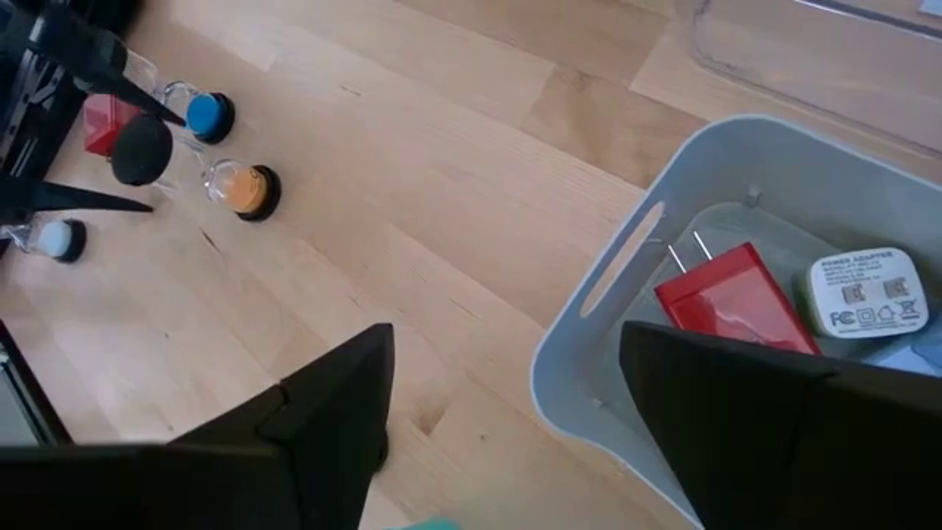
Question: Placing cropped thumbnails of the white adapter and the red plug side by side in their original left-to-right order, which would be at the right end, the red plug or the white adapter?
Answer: the white adapter

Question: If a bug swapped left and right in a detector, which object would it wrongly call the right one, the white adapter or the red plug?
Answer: the red plug

